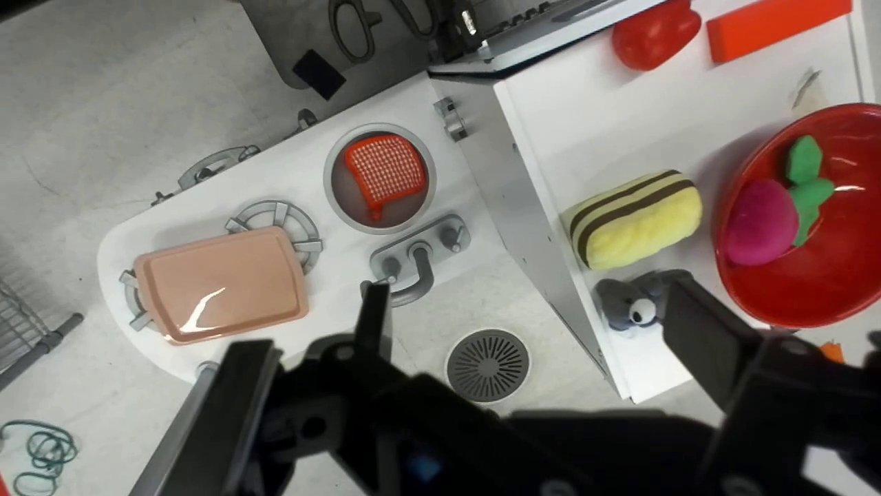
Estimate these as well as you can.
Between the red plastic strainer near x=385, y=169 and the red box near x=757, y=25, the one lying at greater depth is the red plastic strainer.
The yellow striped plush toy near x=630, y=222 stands 4.7 cm high.
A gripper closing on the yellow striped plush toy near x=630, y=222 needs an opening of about 5.2 cm.
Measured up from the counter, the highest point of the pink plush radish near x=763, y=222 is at 4.5 cm.
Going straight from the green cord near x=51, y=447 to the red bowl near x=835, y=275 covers 164.8 cm.
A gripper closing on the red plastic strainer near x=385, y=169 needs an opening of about 10.6 cm.
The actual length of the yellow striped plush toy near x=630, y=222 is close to 8.8 cm.
